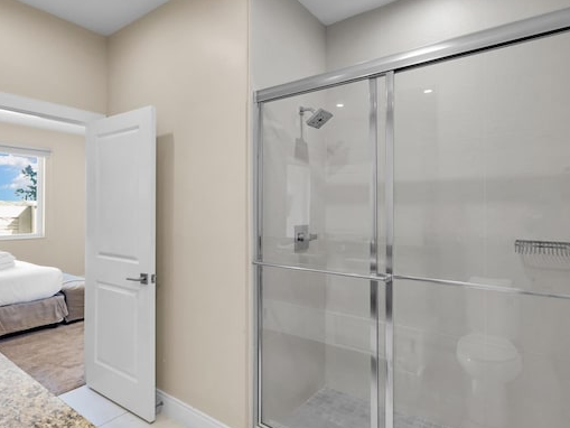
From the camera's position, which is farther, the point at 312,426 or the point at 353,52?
the point at 353,52

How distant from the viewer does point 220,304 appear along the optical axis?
2.08 meters

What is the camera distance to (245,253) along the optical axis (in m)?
1.97

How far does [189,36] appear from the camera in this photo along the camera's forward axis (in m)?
2.19

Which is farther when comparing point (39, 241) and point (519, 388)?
point (39, 241)

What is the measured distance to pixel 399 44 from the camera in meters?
2.28

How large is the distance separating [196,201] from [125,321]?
0.94m

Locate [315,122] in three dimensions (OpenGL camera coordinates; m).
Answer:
(0.16, 0.49, -1.89)

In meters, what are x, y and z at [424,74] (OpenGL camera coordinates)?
(0.61, 0.61, -1.56)

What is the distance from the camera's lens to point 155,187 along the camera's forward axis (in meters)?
2.22

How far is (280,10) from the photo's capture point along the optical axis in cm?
214

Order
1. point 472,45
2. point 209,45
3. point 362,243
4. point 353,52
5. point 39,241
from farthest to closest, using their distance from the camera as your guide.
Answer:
point 39,241 > point 353,52 > point 209,45 > point 362,243 > point 472,45

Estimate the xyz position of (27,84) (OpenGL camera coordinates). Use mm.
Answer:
(-1686, 847, -2302)

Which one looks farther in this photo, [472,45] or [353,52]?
[353,52]

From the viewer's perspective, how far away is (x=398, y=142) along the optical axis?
1.64m

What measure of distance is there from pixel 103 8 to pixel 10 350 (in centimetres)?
318

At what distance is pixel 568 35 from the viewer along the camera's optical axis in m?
1.25

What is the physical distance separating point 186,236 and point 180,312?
1.58ft

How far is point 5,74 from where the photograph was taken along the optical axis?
2.20 metres

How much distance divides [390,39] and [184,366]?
248 cm

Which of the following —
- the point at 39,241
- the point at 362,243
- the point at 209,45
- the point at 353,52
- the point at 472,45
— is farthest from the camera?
the point at 39,241

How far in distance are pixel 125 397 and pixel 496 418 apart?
2128mm

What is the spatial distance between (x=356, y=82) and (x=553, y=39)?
76 cm
